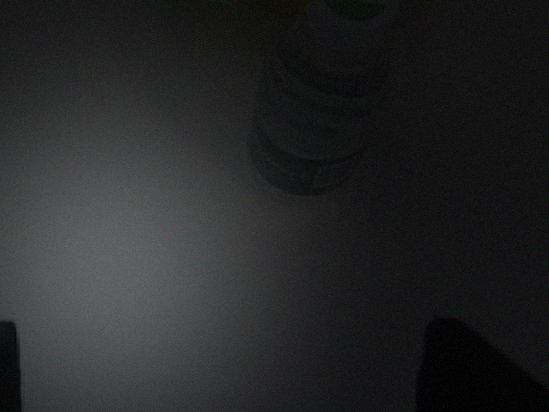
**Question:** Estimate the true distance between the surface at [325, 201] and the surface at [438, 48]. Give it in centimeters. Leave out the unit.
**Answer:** 12.0

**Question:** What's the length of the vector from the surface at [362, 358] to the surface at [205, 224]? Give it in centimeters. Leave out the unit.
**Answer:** 10.9

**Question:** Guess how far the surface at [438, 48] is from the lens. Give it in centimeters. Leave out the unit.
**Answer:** 48.8

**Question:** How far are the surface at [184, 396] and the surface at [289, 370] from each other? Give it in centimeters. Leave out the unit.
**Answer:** 5.6

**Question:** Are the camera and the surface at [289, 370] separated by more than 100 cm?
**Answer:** No

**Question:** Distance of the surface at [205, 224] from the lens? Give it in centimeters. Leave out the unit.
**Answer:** 44.4

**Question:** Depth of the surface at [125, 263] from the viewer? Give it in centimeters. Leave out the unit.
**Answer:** 43.4

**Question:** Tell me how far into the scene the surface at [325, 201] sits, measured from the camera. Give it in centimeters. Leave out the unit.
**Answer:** 45.3

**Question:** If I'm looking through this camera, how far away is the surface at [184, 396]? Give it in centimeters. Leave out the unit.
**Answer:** 41.5

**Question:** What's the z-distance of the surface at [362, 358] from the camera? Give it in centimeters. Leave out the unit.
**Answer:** 42.9

